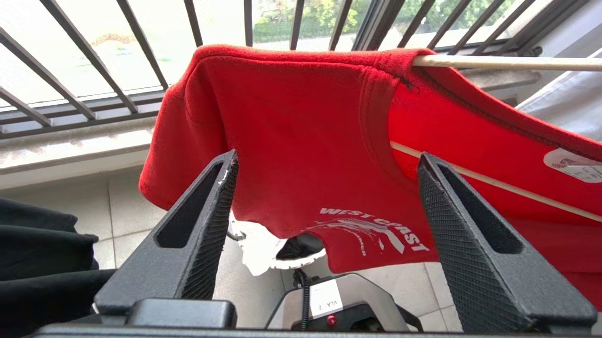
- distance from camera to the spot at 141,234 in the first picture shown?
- Around 125.8 cm
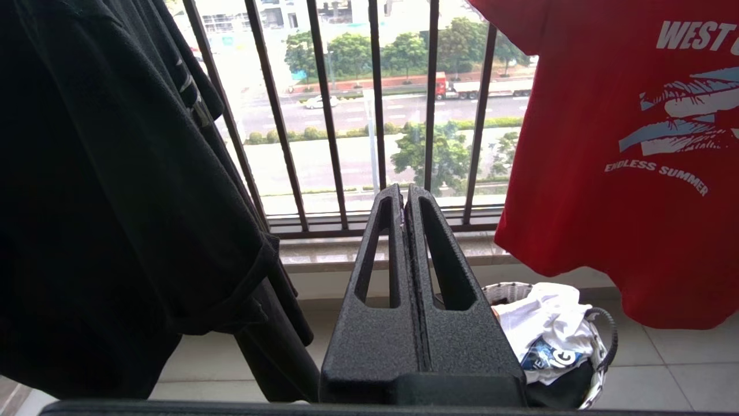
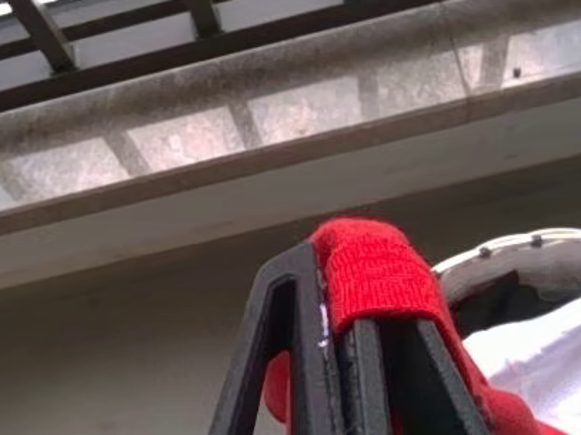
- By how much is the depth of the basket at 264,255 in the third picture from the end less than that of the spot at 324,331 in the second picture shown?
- 45.7 cm
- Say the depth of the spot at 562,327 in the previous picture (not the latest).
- Around 84.7 cm
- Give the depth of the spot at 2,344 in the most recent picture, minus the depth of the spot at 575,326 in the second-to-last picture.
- 27.9 cm
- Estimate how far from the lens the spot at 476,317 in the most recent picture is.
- Around 82.3 cm
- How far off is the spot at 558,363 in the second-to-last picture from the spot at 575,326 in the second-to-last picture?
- Around 9.5 cm
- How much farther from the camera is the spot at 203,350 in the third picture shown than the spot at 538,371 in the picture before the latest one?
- 30.4 cm
